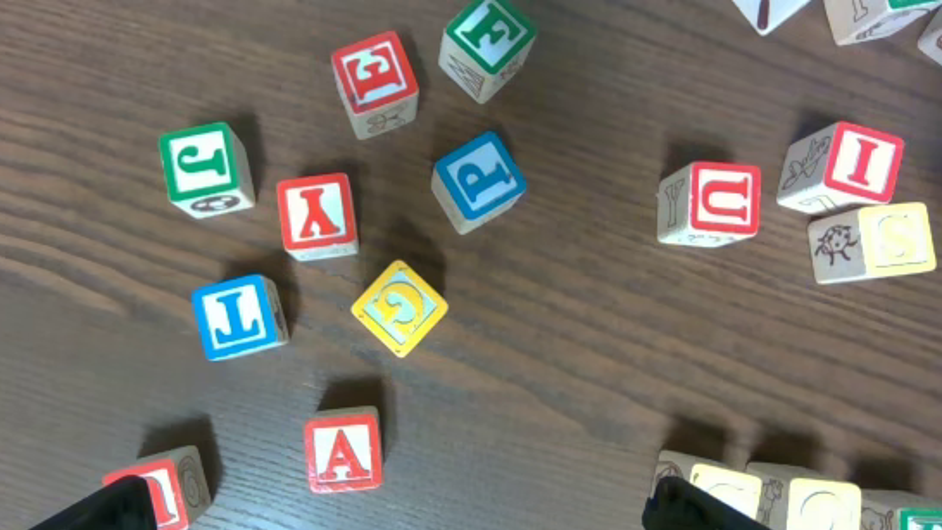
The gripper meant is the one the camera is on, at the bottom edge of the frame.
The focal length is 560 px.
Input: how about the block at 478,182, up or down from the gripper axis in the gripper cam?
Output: up
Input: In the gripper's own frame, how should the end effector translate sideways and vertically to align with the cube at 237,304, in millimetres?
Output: left 65 millimeters, down 27 millimeters
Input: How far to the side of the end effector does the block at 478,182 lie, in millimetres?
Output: right 35 millimeters
